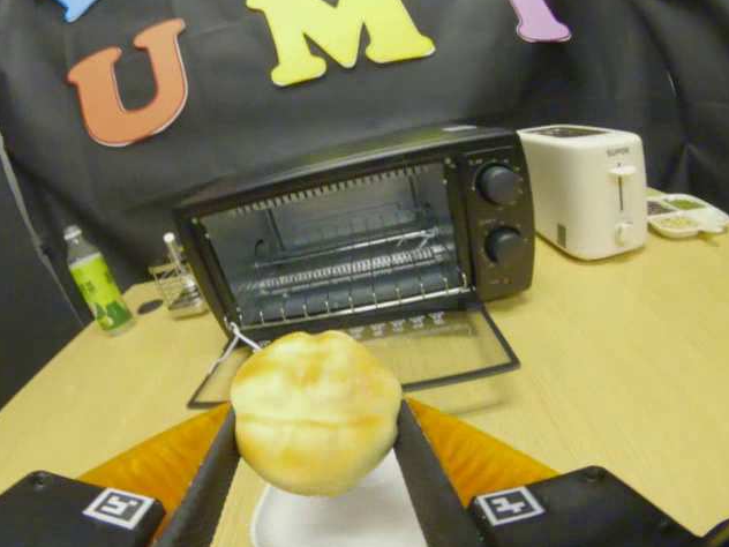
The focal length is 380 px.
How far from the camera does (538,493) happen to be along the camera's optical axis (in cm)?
6.7

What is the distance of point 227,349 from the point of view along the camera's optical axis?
0.37 m

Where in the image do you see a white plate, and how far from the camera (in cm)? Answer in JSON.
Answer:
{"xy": [343, 538], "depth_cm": 16.3}

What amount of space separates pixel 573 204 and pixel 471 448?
0.38 meters

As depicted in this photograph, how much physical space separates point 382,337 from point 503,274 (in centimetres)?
14.0

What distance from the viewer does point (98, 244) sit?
28.38 inches

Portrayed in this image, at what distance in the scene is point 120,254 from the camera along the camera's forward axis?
0.73 m

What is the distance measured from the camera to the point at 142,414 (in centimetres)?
30.6

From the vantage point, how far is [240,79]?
63.7cm

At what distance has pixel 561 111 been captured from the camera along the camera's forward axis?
0.69m

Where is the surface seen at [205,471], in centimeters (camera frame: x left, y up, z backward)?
(4.3, -6.5, -8.7)

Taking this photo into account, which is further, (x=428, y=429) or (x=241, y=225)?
(x=241, y=225)

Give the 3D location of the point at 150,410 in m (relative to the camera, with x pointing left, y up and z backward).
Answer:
(0.211, -0.161, -0.314)

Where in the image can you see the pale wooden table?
(645, 384)

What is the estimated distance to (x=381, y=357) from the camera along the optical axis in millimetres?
345

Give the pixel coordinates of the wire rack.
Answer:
[345,285]

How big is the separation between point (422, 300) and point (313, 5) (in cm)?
74.3

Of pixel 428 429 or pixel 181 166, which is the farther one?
pixel 181 166

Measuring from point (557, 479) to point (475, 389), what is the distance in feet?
0.72

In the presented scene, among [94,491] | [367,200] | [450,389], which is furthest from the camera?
[367,200]
